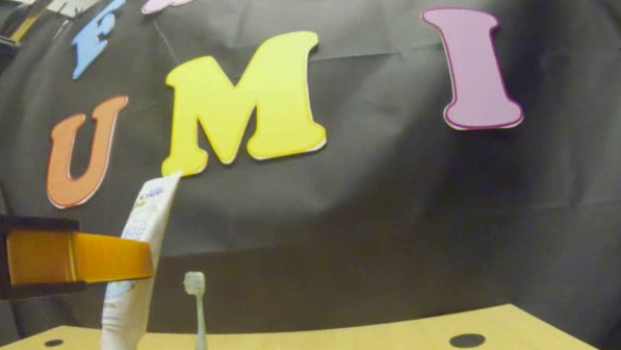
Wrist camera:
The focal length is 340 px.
<question>What is the true 3D distance from point (331,200) to point (191,105) (cm)? Reply in plain English.</question>
<answer>It's about 38.8 cm.</answer>
<question>Next, the distance between point (331,136) and point (314,110). (in cm) Reply in plain English.</question>
<answer>Roughly 7.0 cm in a straight line.</answer>
<question>depth of point (331,136)
(in cm) Reply in plain English.</question>
<answer>I'd estimate 60.5 cm.</answer>
<question>Tell me how far into the scene point (331,200) sits, measured from the camera. (in cm) Reply in plain English.</question>
<answer>Depth: 57.6 cm.</answer>
